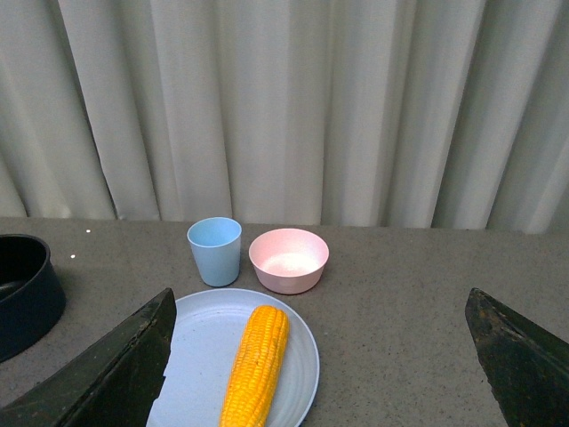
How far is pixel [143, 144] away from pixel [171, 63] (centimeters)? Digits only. 16.5
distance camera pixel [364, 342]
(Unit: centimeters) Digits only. 44.5
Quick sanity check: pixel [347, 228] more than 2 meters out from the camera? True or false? False.
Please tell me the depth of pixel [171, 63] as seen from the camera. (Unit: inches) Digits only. 20.7
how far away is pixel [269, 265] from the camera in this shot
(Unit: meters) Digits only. 0.574
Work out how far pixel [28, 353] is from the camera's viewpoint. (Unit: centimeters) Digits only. 43.5
